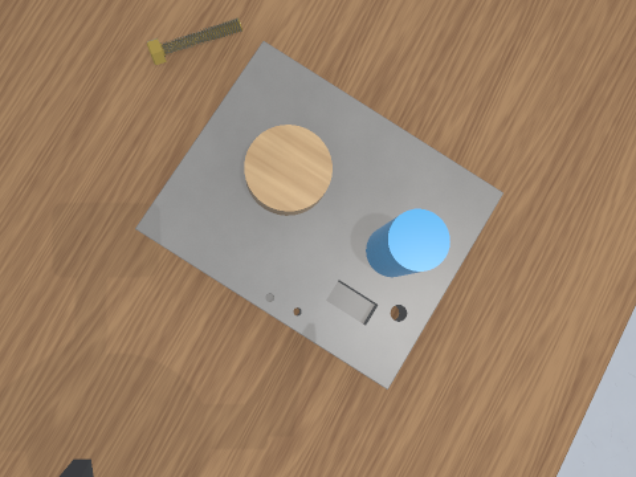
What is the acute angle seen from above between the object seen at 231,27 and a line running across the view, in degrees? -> 21
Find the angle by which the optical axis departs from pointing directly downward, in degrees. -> 9
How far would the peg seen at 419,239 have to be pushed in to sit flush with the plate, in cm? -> 7
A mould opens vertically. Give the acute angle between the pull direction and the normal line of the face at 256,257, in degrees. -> 0
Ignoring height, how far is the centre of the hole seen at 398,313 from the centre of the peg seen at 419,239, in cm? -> 4
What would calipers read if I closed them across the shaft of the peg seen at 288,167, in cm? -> 5
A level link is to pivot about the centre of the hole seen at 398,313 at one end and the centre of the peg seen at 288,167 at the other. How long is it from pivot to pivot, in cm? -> 11
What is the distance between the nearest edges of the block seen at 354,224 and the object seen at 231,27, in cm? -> 2
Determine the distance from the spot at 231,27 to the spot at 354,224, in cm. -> 16
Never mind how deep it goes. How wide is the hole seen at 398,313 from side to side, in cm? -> 1
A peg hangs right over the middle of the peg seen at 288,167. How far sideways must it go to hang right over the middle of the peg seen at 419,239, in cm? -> 8
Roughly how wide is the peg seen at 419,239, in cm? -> 3
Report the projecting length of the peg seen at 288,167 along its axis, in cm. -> 2
